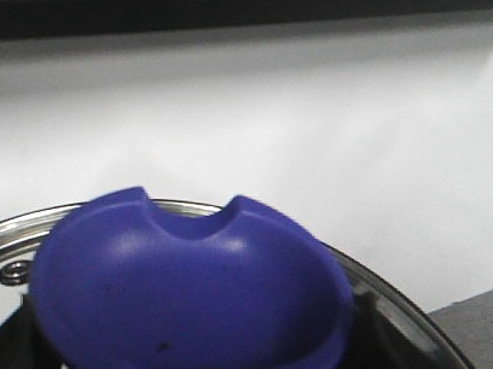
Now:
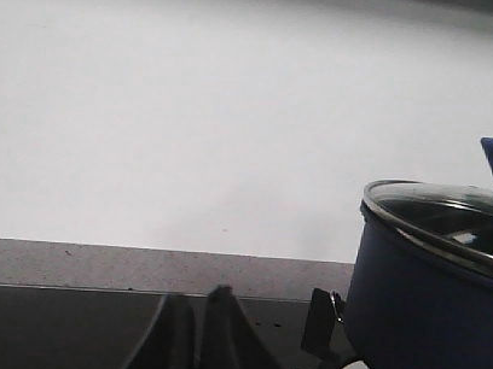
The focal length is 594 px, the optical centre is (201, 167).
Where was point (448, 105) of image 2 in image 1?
[398, 153]
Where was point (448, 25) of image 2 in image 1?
[393, 59]
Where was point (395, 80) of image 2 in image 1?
[335, 144]
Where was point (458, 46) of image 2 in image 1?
[405, 81]
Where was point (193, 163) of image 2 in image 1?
hidden
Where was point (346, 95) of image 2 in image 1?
[276, 182]
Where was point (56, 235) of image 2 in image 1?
out of view
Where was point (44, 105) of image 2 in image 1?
out of view
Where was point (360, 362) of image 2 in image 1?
out of view
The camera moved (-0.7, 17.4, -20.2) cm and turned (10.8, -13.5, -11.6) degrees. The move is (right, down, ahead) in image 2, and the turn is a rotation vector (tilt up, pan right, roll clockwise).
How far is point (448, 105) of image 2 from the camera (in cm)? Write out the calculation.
In image 1: (398, 153)
Lens distortion: small
Without the rotation = (398, 153) rotated by (-10.8, 13.5, 11.6) degrees = (562, 332)
Parallax in y = 332 - 105 = 227 px
Pixels from centre = 332 - 167 = 165 px
Depth = (focal length · move down - pixels from centre · move ahead) / parallax = (594 · 17.4 - 165 · (-20.2)) / 227 = (10335.6 - (-3333)) / 227 = 13668.6 / 227 = 60.2 cm
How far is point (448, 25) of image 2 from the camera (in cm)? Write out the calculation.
In image 1: (393, 59)
Lens distortion: small
Without the rotation = (393, 59) rotated by (-10.8, 13.5, 11.6) degrees = (569, 226)
Parallax in y = 226 - 25 = 201 px
Pixels from centre = 226 - 167 = 59 px
Depth = (focal length · move down - pixels from centre · move ahead) / parallax = (594 · 17.4 - 59 · (-20.2)) / 201 = (10335.6 - (-1191.8)) / 201 = 11527.4 / 201 = 57.4 cm
